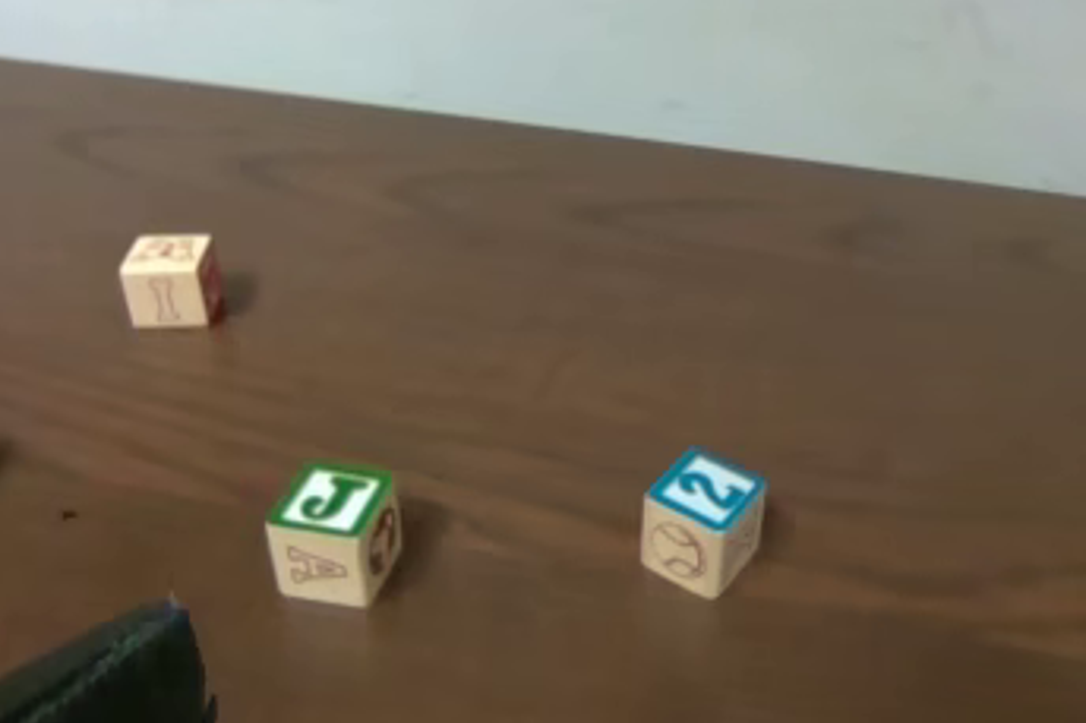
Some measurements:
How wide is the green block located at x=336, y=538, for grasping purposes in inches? 1.6 in
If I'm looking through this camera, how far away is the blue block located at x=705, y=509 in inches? 12.7 in
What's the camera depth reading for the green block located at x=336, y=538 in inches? 11.9 in
